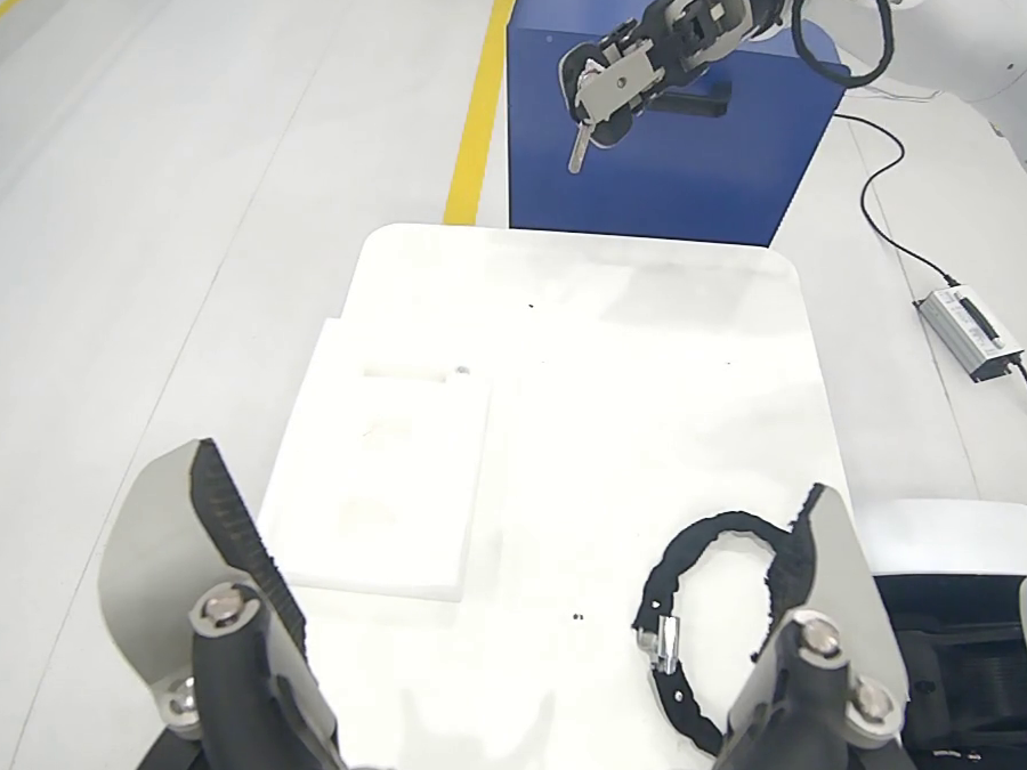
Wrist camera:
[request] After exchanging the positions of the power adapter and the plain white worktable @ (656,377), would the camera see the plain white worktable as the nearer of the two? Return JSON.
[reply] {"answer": "no"}
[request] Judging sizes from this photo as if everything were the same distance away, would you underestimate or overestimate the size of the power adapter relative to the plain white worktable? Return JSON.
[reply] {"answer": "underestimate"}
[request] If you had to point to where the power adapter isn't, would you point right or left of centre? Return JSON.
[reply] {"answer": "left"}
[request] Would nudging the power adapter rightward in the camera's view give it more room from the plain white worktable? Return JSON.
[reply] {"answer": "yes"}
